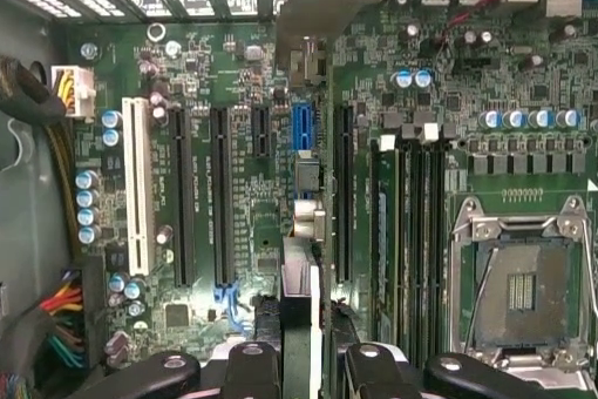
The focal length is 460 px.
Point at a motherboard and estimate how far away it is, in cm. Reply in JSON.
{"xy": [210, 73], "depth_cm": 23.2}
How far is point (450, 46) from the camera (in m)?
0.232
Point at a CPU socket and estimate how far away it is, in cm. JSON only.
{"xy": [523, 289], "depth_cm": 24.4}
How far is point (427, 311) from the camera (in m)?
0.243
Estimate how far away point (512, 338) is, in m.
0.245
